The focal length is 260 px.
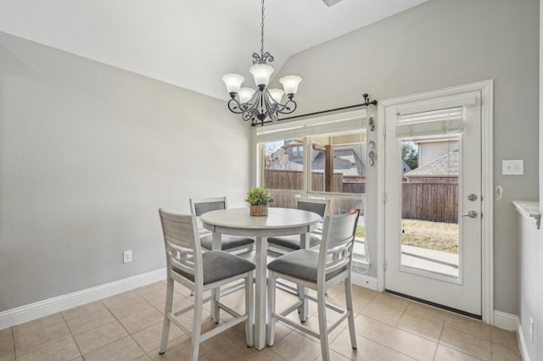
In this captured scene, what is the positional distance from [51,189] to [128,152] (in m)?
0.72

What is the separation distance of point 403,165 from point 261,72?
1.68 meters

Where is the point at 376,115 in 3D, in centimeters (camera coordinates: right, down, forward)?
(112, -70, 275)

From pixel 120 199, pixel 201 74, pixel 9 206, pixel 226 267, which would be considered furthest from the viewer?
pixel 201 74

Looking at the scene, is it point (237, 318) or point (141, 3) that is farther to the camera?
point (141, 3)

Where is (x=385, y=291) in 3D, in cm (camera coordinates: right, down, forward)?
(120, 116, 269)

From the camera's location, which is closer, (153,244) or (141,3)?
(141,3)

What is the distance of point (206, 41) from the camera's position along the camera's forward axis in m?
2.83

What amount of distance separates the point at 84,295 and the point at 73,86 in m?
1.93

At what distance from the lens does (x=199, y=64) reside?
9.86 feet

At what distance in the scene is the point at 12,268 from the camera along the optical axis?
80.6 inches

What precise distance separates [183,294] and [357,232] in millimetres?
2007

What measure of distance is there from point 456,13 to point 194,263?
298cm

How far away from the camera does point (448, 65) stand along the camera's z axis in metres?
2.31

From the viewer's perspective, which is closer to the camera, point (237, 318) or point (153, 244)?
point (237, 318)

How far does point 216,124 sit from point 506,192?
3124 millimetres

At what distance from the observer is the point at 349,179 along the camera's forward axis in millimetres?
3018

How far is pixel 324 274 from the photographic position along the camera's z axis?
157cm

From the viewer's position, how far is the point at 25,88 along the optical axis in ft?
6.83

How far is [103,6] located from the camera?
2.15m

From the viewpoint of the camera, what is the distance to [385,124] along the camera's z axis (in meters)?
2.69

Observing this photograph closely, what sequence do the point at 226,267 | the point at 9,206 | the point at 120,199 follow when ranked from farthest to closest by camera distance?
the point at 120,199 → the point at 9,206 → the point at 226,267

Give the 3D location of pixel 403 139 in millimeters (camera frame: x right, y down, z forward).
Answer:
(1324, -413, 2574)
